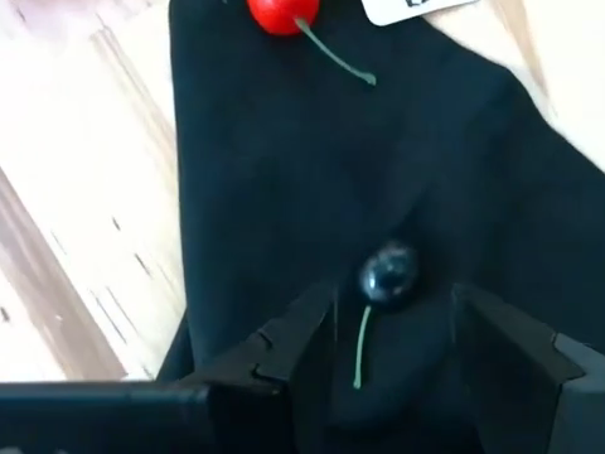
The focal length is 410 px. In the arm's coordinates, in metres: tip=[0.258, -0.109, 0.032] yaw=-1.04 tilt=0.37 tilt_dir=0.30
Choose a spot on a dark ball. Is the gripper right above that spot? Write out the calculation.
Dark ball: at (390, 270)
Spot straight below the gripper: (387, 290)
Error right in the picture ≈ 0.001 m
Error up in the picture ≈ 0.006 m
Picture right, in the arm's axes = (cos(yaw), sin(yaw)) = (cos(-1.04), sin(-1.04)) = (0.506, -0.862)
Picture up, in the arm's axes = (-sin(yaw), cos(yaw)) = (0.862, 0.506)
Move = error right × picture right + error up × picture up = 0.001 × (0.506, -0.862) + 0.006 × (0.862, 0.506) = (0.006, 0.002) m
New position = tip + move = (0.258, -0.109) + (0.006, 0.002) = (0.264, -0.107) m
Distance to move = √(0.006² + 0.002²) = 0.006 m
Lined up (within 0.02 m)? 0.006 < 0.02, so yes
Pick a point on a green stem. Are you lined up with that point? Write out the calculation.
Green stem: at (367, 76)
Spot straight below the gripper: (387, 290)
Error right in the picture ≈ -0.004 m
Error up in the picture ≈ 0.076 m
Picture right, in the arm's axes = (cos(yaw), sin(yaw)) = (cos(-1.04), sin(-1.04)) = (0.506, -0.862)
Picture up, in the arm's axes = (-sin(yaw), cos(yaw)) = (0.862, 0.506)
Move = error right × picture right + error up × picture up = -0.004 × (0.506, -0.862) + 0.076 × (0.862, 0.506) = (0.063, 0.042) m
New position = tip + move = (0.258, -0.109) + (0.063, 0.042) = (0.321, -0.067) m
Distance to move = √(0.063² + 0.042²) = 0.076 m
Lined up (within 0.02 m)? 0.076 ≥ 0.02, so no
